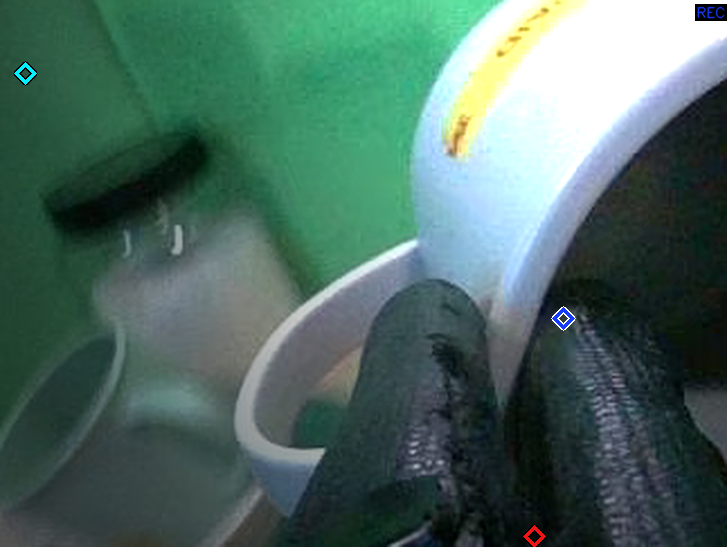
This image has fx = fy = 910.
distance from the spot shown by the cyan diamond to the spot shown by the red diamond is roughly 52 cm
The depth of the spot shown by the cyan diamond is 53 cm.
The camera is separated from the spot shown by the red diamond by 7 cm.
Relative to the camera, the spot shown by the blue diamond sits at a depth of 9 cm.
